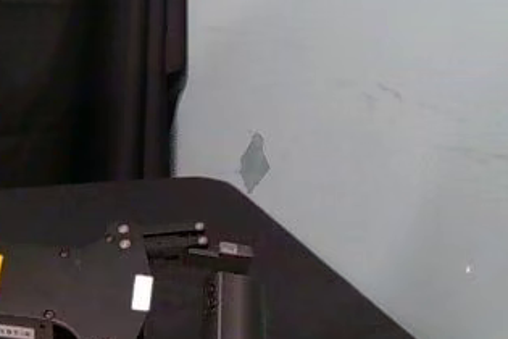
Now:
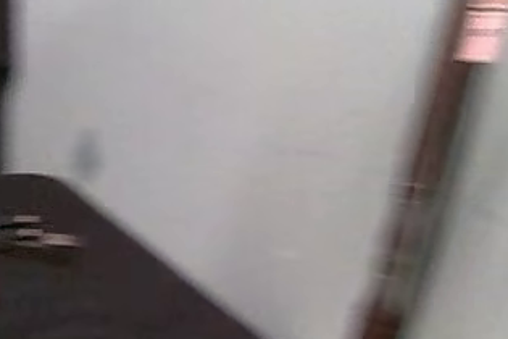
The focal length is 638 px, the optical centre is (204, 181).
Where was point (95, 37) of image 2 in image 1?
[265, 40]
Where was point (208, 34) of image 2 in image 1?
[386, 32]
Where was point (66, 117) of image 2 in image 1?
[235, 121]
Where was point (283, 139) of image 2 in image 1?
[470, 144]
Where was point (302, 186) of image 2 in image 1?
[493, 197]
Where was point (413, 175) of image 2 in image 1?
out of view
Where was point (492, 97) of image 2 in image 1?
out of view
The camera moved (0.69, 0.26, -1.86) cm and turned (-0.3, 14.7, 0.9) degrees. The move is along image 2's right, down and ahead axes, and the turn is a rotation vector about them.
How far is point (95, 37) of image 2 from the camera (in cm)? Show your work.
Match in image 1: (265, 40)
Lens distortion: small
With the camera's turn undone = (265, 40) rotated by (0.3, -14.7, -0.9) degrees = (98, 36)
Shift in x = 98 - 95 = 3 px, too small to triangulate
Depth by eye ~ 75.5 cm
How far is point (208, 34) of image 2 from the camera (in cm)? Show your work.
Match in image 1: (386, 32)
Lens distortion: small
With the camera's turn undone = (386, 32) rotated by (0.3, -14.7, -0.9) degrees = (215, 33)
Shift in x = 215 - 208 = 7 px, too small to triangulate
Depth by eye ~ 58.7 cm
